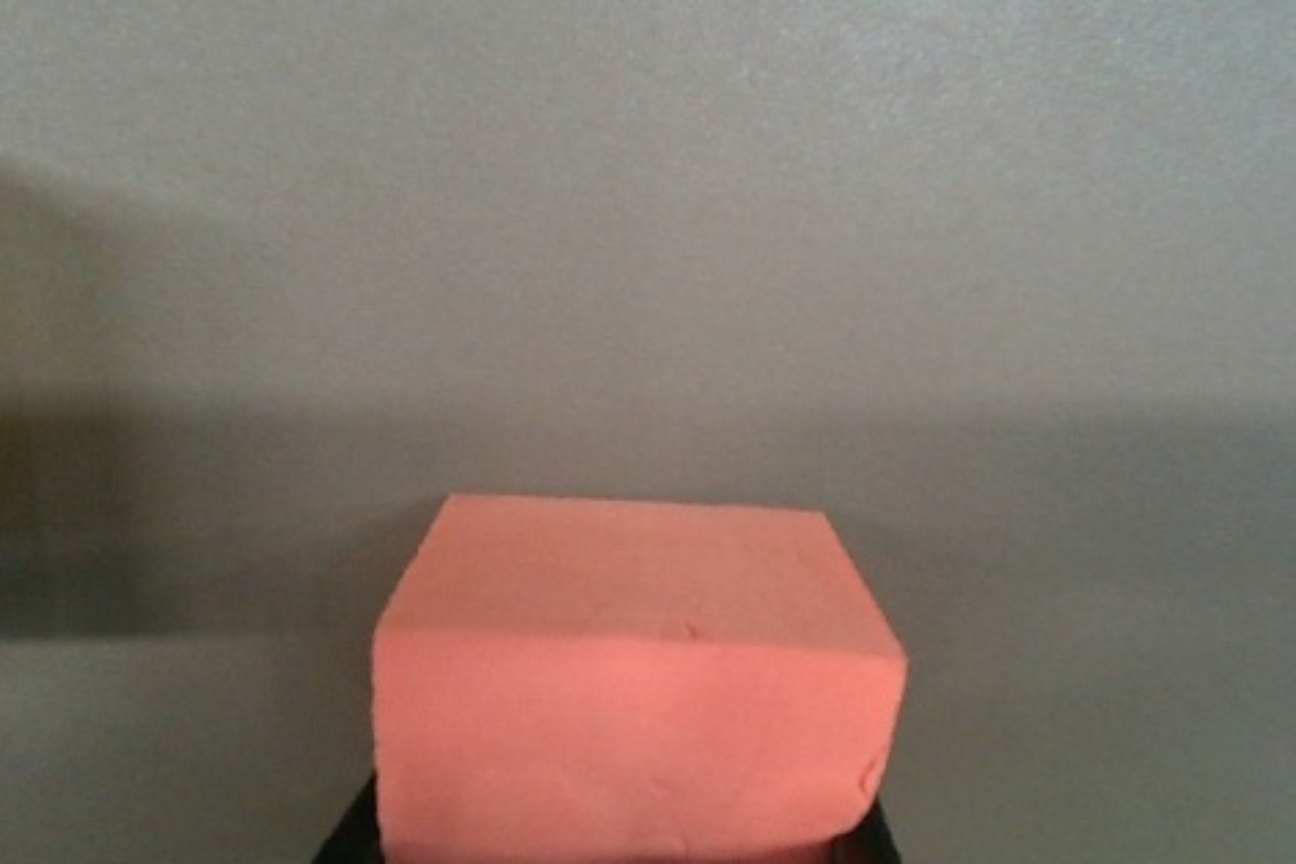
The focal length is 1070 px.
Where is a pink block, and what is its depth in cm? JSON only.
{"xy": [636, 700], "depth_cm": 12.1}
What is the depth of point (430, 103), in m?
0.16
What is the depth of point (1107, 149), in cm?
18.1
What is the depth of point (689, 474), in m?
0.18
